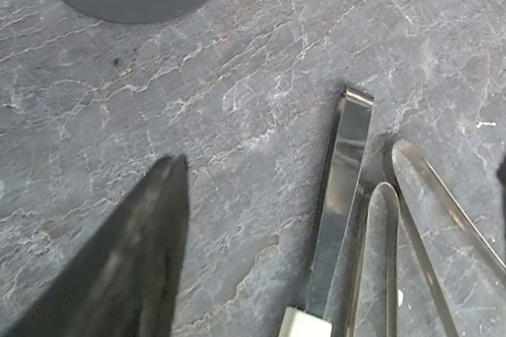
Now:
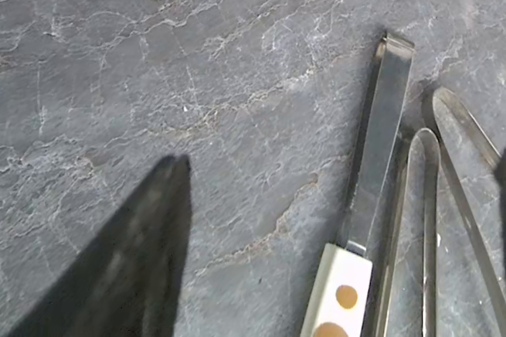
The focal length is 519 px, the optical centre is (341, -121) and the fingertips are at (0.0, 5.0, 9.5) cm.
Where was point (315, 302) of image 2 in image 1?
out of view
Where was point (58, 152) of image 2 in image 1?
[15, 227]
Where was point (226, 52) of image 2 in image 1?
[187, 115]
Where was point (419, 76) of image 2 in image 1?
[380, 130]
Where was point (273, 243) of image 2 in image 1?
[233, 309]
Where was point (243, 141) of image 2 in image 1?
[203, 205]
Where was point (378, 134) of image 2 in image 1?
[340, 189]
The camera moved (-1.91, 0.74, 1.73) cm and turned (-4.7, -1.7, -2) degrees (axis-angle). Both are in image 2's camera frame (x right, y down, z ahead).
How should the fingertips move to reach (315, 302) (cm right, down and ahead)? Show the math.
Match in image 1: out of view, so can't triangulate
Estimated depth ≈ 24.8 cm
Right of the camera ≈ -1.2 cm
Down from the camera ≈ 18.9 cm
Offset = (right, down, depth) − fingertips = (-1.2, 18.9, 24.8) − (0.0, 5.0, 9.5) = (-1.2, 13.9, 15.3) cm
Is that point where the fingertips would close? no
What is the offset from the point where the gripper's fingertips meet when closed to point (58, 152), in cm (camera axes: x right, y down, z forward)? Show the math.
Match in image 1: (15, 227)
Lens distortion: small, but non-square pixels can throw off triangulation
Estimated depth ≈ 25.4 cm
Right of the camera ≈ -13.9 cm
Down from the camera ≈ 12.5 cm
Offset = (right, down, depth) − fingertips = (-13.9, 12.5, 25.4) − (0.0, 5.0, 9.5) = (-13.9, 7.5, 15.9) cm
Is that point where the fingertips would close? no
